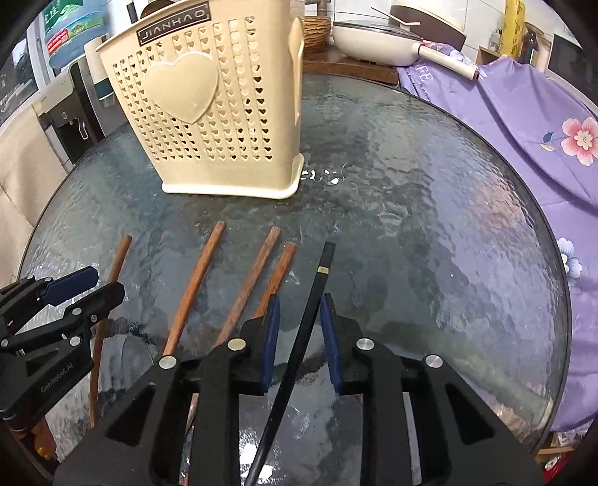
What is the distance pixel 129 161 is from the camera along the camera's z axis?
24.3 cm

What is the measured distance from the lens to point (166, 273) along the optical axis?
14.6cm

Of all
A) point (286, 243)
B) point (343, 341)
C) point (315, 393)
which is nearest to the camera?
point (343, 341)

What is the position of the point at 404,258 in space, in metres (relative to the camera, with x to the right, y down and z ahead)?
(0.074, 0.012, 0.148)

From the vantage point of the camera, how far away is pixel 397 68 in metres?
0.480

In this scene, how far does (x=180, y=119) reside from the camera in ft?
0.411

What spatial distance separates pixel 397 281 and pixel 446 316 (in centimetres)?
4.3

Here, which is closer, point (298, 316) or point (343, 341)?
point (343, 341)

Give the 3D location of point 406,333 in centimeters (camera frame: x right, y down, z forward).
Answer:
(6.5, 5.5, 12.0)

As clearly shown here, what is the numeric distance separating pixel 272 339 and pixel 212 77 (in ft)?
0.454

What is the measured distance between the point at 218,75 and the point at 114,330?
18.4cm

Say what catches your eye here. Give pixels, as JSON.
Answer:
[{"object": "white pan", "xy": [374, 41]}, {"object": "purple flowered cloth", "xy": [523, 123]}]

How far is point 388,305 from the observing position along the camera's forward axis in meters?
0.130

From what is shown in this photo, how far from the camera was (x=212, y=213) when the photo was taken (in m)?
0.176

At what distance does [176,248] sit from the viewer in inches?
6.22

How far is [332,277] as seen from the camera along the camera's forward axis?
14.3cm

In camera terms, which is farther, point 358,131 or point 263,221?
point 358,131

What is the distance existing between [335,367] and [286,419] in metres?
0.061
